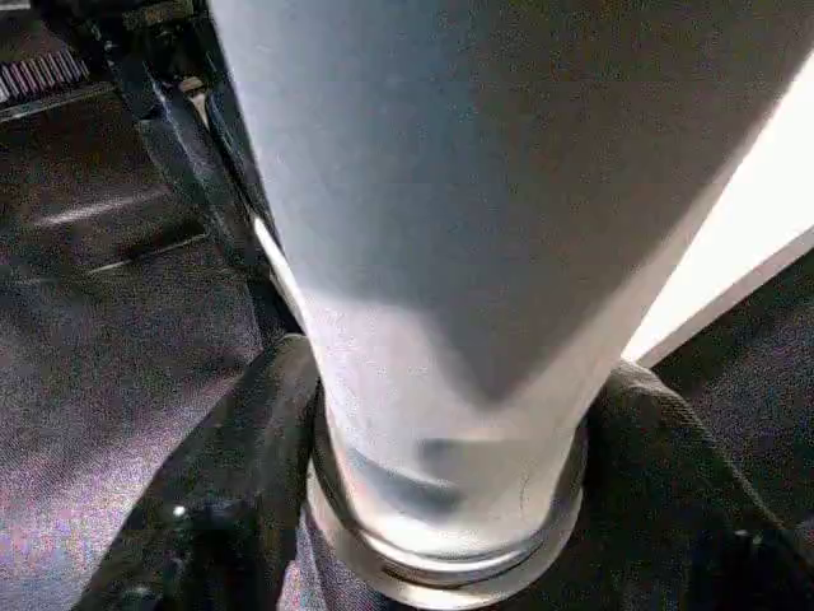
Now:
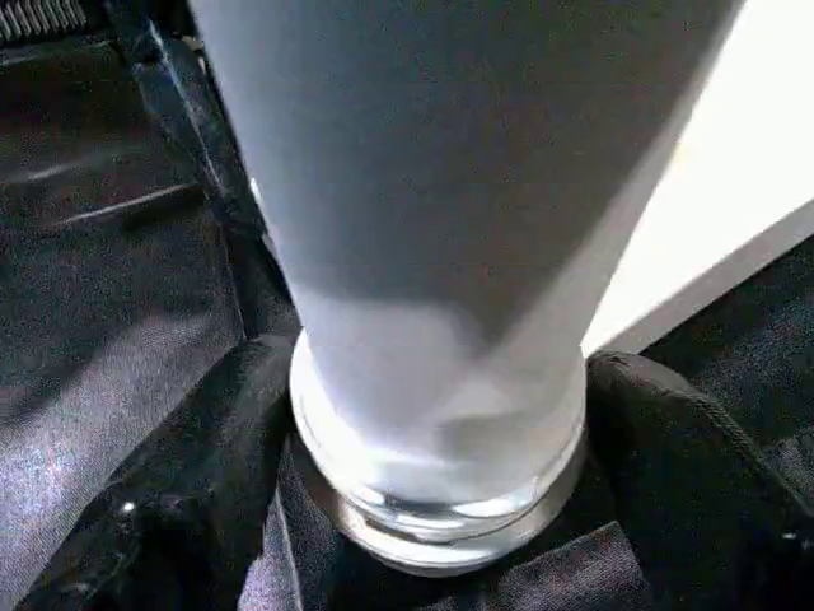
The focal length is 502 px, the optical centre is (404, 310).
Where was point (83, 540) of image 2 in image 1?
on the gripper
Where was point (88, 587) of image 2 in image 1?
on the gripper
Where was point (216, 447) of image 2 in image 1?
on the gripper
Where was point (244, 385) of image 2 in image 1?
on the gripper
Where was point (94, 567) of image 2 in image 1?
on the gripper
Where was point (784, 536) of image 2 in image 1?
on the gripper
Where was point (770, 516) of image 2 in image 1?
on the gripper
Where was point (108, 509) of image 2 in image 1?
on the gripper
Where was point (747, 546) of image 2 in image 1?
on the gripper
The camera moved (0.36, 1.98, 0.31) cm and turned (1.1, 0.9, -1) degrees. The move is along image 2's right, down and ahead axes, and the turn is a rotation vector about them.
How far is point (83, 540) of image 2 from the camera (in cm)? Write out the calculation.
Same point in image 1: it moves with the camera, so can't triangulate
Depth by eye ≈ 5.4 cm
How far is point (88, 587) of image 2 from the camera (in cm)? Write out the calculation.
Same point in image 1: it moves with the camera, so can't triangulate
Depth by eye ≈ 4.9 cm
